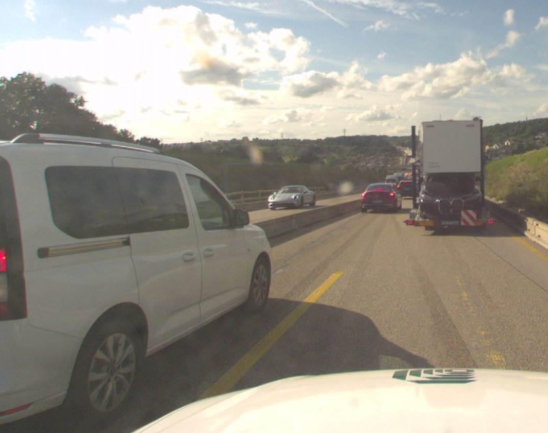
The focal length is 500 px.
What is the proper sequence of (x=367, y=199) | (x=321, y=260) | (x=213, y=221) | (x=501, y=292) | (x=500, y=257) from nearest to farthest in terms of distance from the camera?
(x=213, y=221)
(x=501, y=292)
(x=500, y=257)
(x=321, y=260)
(x=367, y=199)

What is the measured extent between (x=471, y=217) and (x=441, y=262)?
15.6 feet

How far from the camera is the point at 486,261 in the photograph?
28.7 ft

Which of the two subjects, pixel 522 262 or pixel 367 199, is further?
pixel 367 199

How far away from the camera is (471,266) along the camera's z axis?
27.4 ft

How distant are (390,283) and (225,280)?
9.97ft

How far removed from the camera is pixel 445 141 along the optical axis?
13.7 metres

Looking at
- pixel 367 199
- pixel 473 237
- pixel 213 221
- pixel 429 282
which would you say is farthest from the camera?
pixel 367 199

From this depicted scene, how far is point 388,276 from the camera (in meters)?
8.03

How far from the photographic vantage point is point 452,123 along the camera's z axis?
13.6m

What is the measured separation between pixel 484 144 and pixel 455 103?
129 inches

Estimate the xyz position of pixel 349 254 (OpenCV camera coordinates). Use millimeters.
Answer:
(1624, 817, 10609)

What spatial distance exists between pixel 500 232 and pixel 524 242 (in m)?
2.28

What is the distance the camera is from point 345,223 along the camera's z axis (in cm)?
1854

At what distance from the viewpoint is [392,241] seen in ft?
41.1

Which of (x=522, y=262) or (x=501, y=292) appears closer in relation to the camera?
(x=501, y=292)

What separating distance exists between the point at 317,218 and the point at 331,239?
6152 mm

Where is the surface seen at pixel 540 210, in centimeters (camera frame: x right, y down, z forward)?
(1095, -15, 1883)

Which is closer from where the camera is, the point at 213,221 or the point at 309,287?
the point at 213,221

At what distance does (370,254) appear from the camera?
10.6 metres

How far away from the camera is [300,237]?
14514mm

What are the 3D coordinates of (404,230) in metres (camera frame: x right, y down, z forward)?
(4.05, 0.46, 15.19)

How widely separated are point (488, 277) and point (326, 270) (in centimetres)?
284
